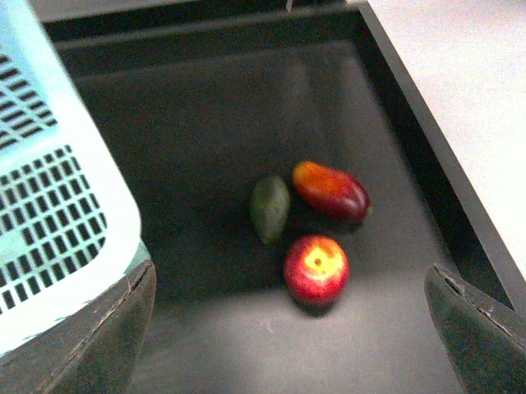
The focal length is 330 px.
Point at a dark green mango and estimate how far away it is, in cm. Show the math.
Pixel: (269, 207)
Opposite edges: (264, 243), (274, 174)
Size in the image = √((274 - 264)² + (243 - 174)²) = 70 px
Actual size ≈ 10.0 cm
Depth = focal length · actual size / size in the image = 330 · 10.0 / 70 = 47.1 cm
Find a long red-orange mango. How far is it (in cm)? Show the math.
Pixel: (332, 190)
Opposite edges: (292, 181), (370, 204)
Size in the image = √((370 - 292)² + (204 - 181)²) = 81 px
Actual size ≈ 11.3 cm
Depth = focal length · actual size / size in the image = 330 · 11.3 / 81 = 46.0 cm
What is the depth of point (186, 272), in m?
0.444
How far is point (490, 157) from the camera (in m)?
0.523
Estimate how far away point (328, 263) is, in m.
0.373
